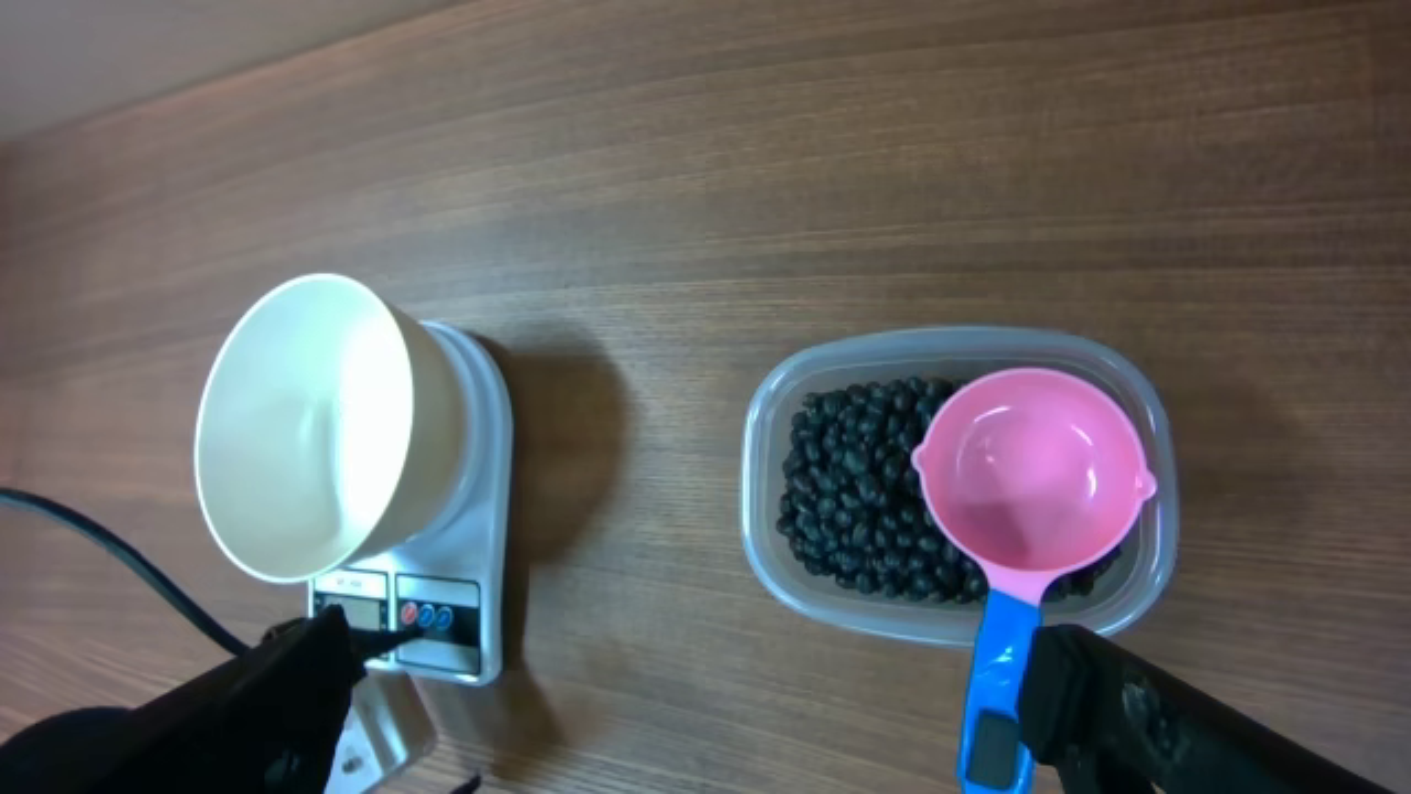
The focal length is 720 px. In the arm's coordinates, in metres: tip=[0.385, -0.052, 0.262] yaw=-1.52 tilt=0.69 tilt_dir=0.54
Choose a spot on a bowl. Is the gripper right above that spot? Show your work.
Bowl: at (957, 353)
Where the gripper would land: (890, 566)
Gap right in the picture ≈ 0.031 m
Gap up in the picture ≈ 0.085 m
Picture right, in the arm's axes = (cos(yaw), sin(yaw)) = (cos(-1.52), sin(-1.52)) = (0.051, -0.999)
Picture up, in the arm's axes = (-sin(yaw), cos(yaw)) = (0.999, 0.051)
Move = gap right * picture right + gap up * picture up = 0.031 * (0.051, -0.999) + 0.085 * (0.999, 0.051) = (0.086, -0.027) m
Target = tip + move = (0.385, -0.052) + (0.086, -0.027) = (0.471, -0.079) m
Distance to move = sqrt(0.086^2 + (-0.027)^2) = 0.090 m
Lined up (within 0.02 m)? 0.090 >= 0.02, so no
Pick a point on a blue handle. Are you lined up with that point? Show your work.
Blue handle: at (997, 762)
Where the gripper would land: (890, 566)
Gap right in the picture ≈ 0.038 m
Gap up in the picture ≈ -0.066 m
Picture right, in the arm's axes = (cos(yaw), sin(yaw)) = (cos(-1.52), sin(-1.52)) = (0.051, -0.999)
Picture up, in the arm's axes = (-sin(yaw), cos(yaw)) = (0.999, 0.051)
Move = gap right * picture right + gap up * picture up = 0.038 * (0.051, -0.999) + (-0.066) * (0.999, 0.051) = (-0.064, -0.041) m
Target = tip + move = (0.385, -0.052) + (-0.064, -0.041) = (0.321, -0.093) m
Distance to move = sqrt((-0.064)^2 + (-0.041)^2) = 0.076 m
Lined up (within 0.02 m)? 0.076 >= 0.02, so no
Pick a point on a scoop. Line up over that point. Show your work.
Scoop: at (1026, 459)
Where the gripper would land: (890, 566)
Gap right in the picture ≈ 0.054 m
Gap up in the picture ≈ 0.042 m
Picture right, in the arm's axes = (cos(yaw), sin(yaw)) = (cos(-1.52), sin(-1.52)) = (0.051, -0.999)
Picture up, in the arm's axes = (-sin(yaw), cos(yaw)) = (0.999, 0.051)
Move = gap right * picture right + gap up * picture up = 0.054 * (0.051, -0.999) + 0.042 * (0.999, 0.051) = (0.045, -0.052) m
Target = tip + move = (0.385, -0.052) + (0.045, -0.052) = (0.430, -0.104) m
Distance to move = sqrt(0.045^2 + (-0.052)^2) = 0.069 m
Lined up to begin with (within 0.02 m)? 0.069 >= 0.02, so no
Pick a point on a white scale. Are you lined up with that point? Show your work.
White scale: at (428, 583)
Where the gripper would land: (890, 566)
Gap right in the picture ≈ -0.276 m
Gap up in the picture ≈ -0.021 m
Picture right, in the arm's axes = (cos(yaw), sin(yaw)) = (cos(-1.52), sin(-1.52)) = (0.051, -0.999)
Picture up, in the arm's axes = (-sin(yaw), cos(yaw)) = (0.999, 0.051)
Move = gap right * picture right + gap up * picture up = -0.276 * (0.051, -0.999) + (-0.021) * (0.999, 0.051) = (-0.035, 0.275) m
Target = tip + move = (0.385, -0.052) + (-0.035, 0.275) = (0.350, 0.223) m
Distance to move = sqrt((-0.035)^2 + 0.275^2) = 0.277 m
Lined up (within 0.02 m)? 0.277 >= 0.02, so no
